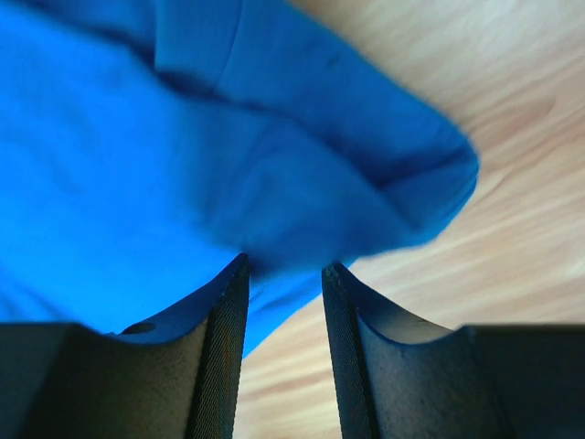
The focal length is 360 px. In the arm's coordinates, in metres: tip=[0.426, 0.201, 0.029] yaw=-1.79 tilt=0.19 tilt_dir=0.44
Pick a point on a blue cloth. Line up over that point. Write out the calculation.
Blue cloth: pixel (181, 134)
Where the gripper would land: (285, 266)
Gap right in the image ≈ -0.033 m
Gap up in the image ≈ 0.058 m
Image right, in the arm's axes = (cos(yaw), sin(yaw)) = (cos(-1.79), sin(-1.79)) = (-0.217, -0.976)
Image up, in the arm's axes = (-sin(yaw), cos(yaw)) = (0.976, -0.217)
Move = gap right · image right + gap up · image up = -0.033 · (-0.217, -0.976) + 0.058 · (0.976, -0.217) = (0.064, 0.020) m
Target = tip + move = (0.426, 0.201) + (0.064, 0.020) = (0.490, 0.221) m
Distance to move = √(0.064² + 0.020²) = 0.067 m
Lined up to begin with (within 0.02 m)? 0.067 ≥ 0.02, so no
